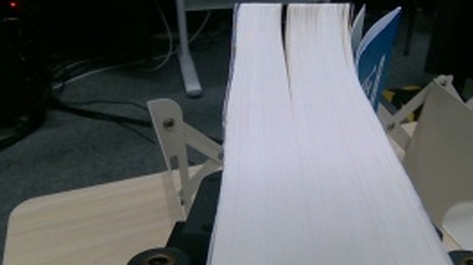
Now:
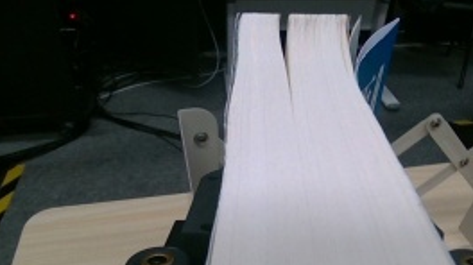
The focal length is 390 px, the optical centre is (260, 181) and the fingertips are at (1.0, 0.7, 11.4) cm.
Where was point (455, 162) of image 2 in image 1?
[384, 126]
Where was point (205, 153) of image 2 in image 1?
[172, 136]
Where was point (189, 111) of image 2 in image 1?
[157, 102]
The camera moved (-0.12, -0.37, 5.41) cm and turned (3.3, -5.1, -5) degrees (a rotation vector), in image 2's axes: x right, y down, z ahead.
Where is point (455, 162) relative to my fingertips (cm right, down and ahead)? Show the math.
Match in image 1: (384, 126)
Lens distortion: small
Corrected for the turn = (384, 126) rotated by (-3.3, 5.1, 5) degrees = (426, 160)
Shift in x = 426 − 455 = -29 px
Pixels from centre = 426 − 260 = 166 px
Depth = (focal length × move right − pixels from centre × move ahead) ÷ shift = (390 × (-0.12) − 166 × 5.41) ÷ (-29) = (-46.8 − 898.06) ÷ (-29) = -944.86 ÷ (-29) = 32.6 cm
Right of the camera = (x − centre x) × depth ÷ focal length = (455 − 260) × 32.6 ÷ 390 = 16.3 cm
Down from the camera = (y − centre y) × depth ÷ focal length = (162 − 181) × 32.6 ÷ 390 = -1.6 cm
Offset = (right, down, depth) − fingertips = (16.3, -1.6, 32.6) − (1.0, 0.7, 11.4) = (15.3, -2.3, 21.2) cm
Between the fingers? no
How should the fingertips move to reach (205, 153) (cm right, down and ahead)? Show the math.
Match in image 1: (172, 136)
Lens distortion: small
Corrected for the turn = (172, 136) rotated by (-3.3, 5.1, 5) degrees = (211, 153)
Shift in x = 211 − 205 = 6 px, too small to triangulate
Depth ≈ 26.3 cm
Right of the camera = (x − centre x) × depth ÷ focal length = (205 − 260) × 26.3 ÷ 390 = -3.7 cm
Down from the camera = (y − centre y) × depth ÷ focal length = (153 − 181) × 26.3 ÷ 390 = -1.9 cm
Offset = (right, down, depth) − fingertips = (-3.7, -1.9, 26.3) − (1.0, 0.7, 11.4) = (-4.7, -2.6, 14.9) cm
Between the fingers? no
